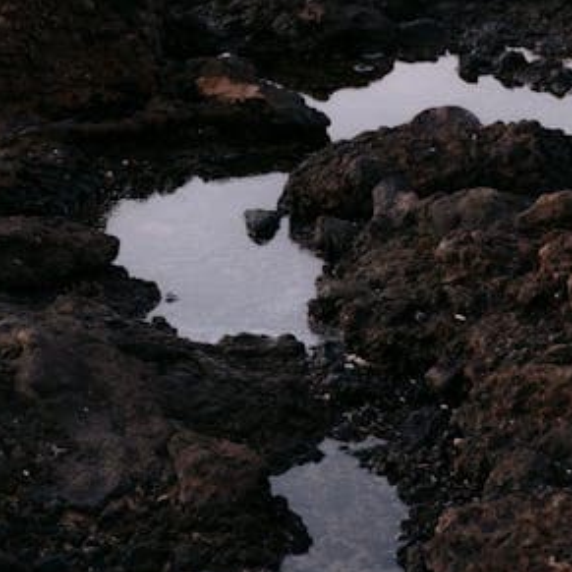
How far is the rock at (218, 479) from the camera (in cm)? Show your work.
Edge pixels: (171, 474), (267, 475)
Physical span: about 30.0 cm
Span in pixels = sqrt((267 - 171)^2 + (475 - 474)^2) = 96 px
Focal length: about 2280 px
Depth = focal length * physical span / span in pixels = 2280 * 30.0 / 96 = 712.5 cm
